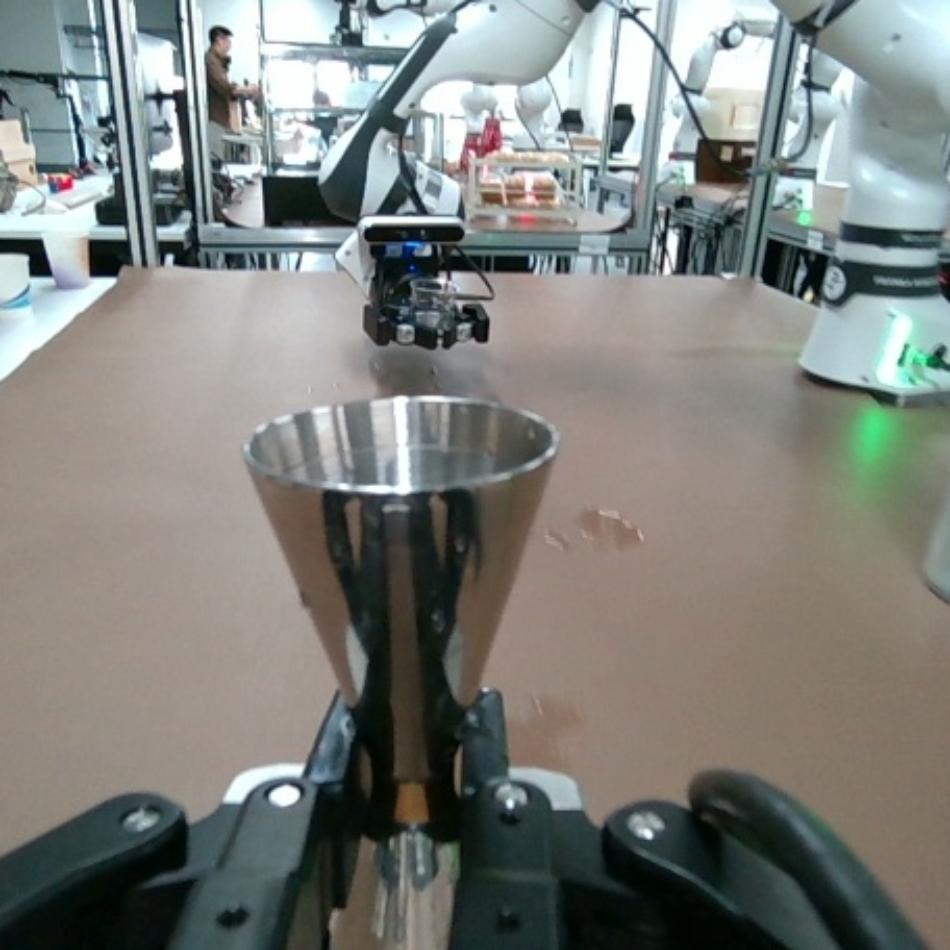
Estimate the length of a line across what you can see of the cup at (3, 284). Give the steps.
Physical size ≈ 8.2 cm
Edges: (3, 255), (3, 313)
Size in pixels = 313 - 255 = 58 px
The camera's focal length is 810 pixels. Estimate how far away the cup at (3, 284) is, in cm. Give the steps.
Depth = focal length × physical size / size in pixels = 810 × 8.2 / 58 = 114.5 cm
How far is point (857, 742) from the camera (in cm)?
41.2
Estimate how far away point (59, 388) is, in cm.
86.8
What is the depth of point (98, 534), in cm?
58.0
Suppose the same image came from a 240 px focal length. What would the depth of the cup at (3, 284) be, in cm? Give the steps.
Depth = focal length × physical size / size in pixels = 240 × 8.2 / 58 = 33.9 cm
